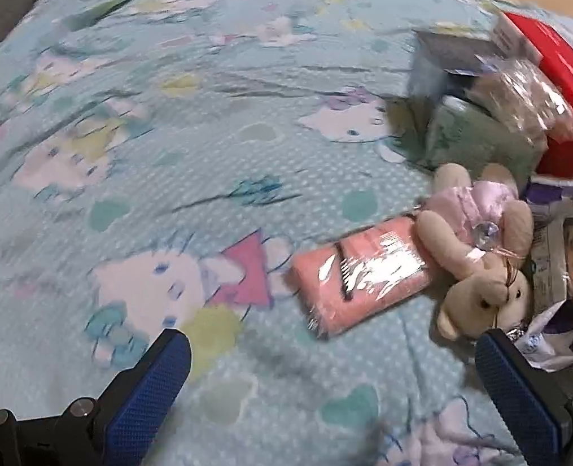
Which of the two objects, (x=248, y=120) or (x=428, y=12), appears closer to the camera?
(x=248, y=120)

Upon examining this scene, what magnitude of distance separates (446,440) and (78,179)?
0.290m

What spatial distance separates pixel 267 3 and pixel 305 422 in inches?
16.78

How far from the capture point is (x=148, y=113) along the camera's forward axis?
255 mm

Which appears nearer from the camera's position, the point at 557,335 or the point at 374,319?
the point at 557,335

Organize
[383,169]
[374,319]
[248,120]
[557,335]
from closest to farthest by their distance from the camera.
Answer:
[557,335], [374,319], [383,169], [248,120]

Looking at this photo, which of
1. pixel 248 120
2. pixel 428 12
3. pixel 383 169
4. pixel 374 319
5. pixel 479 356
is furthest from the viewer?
pixel 428 12

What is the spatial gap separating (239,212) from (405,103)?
0.176 m

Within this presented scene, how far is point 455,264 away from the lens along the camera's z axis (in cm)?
16.4

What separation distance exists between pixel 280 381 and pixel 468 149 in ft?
0.598

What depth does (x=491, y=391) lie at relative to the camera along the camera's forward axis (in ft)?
0.280

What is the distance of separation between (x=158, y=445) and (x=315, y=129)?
22.7cm

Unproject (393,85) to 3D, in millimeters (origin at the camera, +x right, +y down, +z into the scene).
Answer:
(94, -135, 284)

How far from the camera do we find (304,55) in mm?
297

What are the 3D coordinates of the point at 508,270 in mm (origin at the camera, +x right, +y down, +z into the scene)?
(110, 19, 147)

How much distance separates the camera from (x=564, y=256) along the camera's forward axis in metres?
0.128

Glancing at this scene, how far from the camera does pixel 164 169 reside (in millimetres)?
225

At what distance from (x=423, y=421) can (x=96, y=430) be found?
14.8 cm

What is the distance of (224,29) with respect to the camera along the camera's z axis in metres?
0.323

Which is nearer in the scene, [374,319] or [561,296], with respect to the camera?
[561,296]

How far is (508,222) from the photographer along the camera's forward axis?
0.510 feet

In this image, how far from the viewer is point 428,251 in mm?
177

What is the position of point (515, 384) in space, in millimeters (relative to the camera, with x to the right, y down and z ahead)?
(60, 41, 72)
